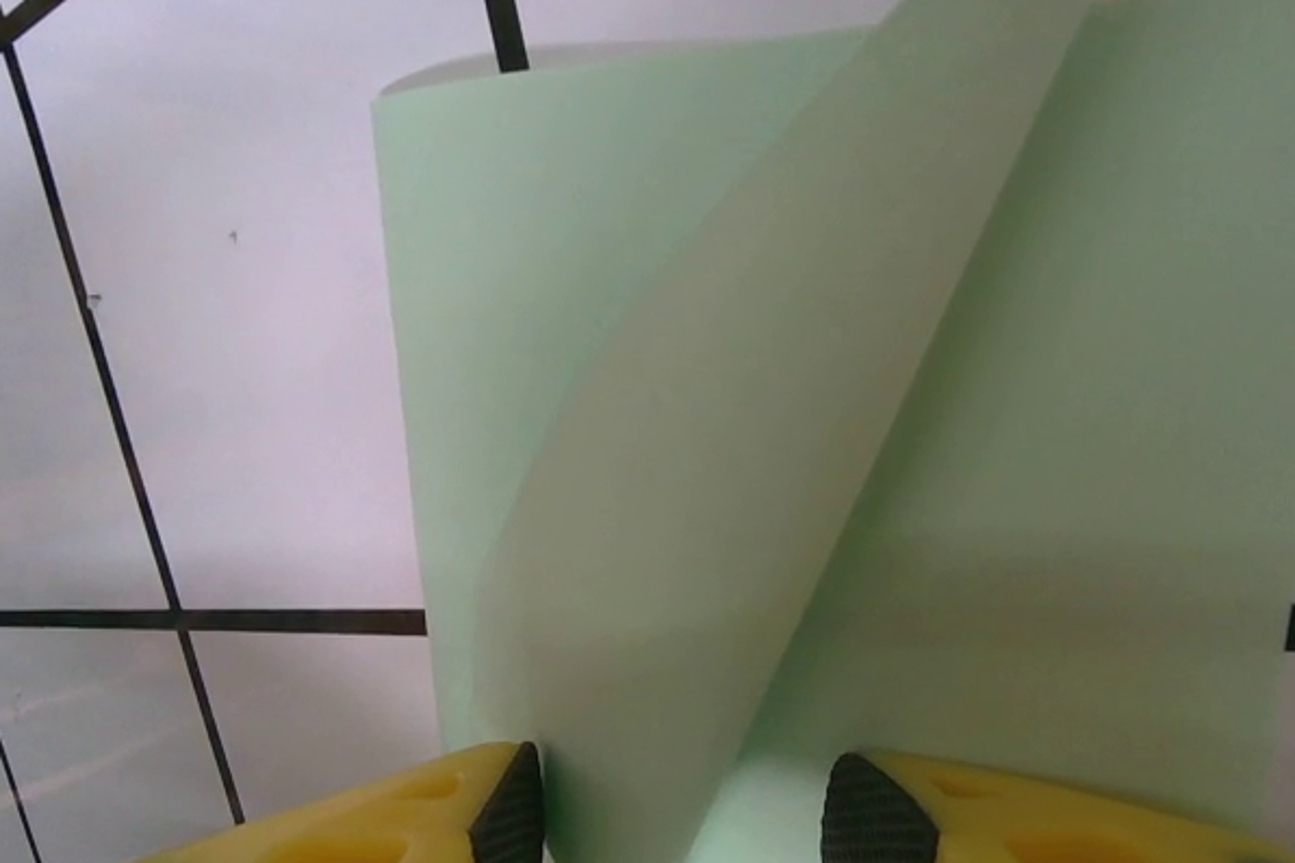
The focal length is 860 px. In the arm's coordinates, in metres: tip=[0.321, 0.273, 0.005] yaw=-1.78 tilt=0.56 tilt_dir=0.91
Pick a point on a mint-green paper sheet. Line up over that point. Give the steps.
Mint-green paper sheet: pixel (677, 267)
Going straight down, the gripper lands at: (703, 782)
Offset right in the image ≈ 0.000 m
Offset up in the image ≈ 0.054 m
Image right, in the arm's axes = (cos(yaw), sin(yaw)) = (cos(-1.78), sin(-1.78)) = (-0.208, -0.978)
Image up, in the arm's axes = (-sin(yaw), cos(yaw)) = (0.978, -0.208)
Move = offset right × image right + offset up × image up = 0.000 × (-0.208, -0.978) + 0.054 × (0.978, -0.208) = (0.053, -0.011) m
Goal = tip + move = (0.321, 0.273) + (0.053, -0.011) = (0.374, 0.262) m
Length of the move = √(0.053² + (-0.011)²) = 0.054 m
Lined up before moving (within 0.02 m)? 0.054 ≥ 0.02, so no
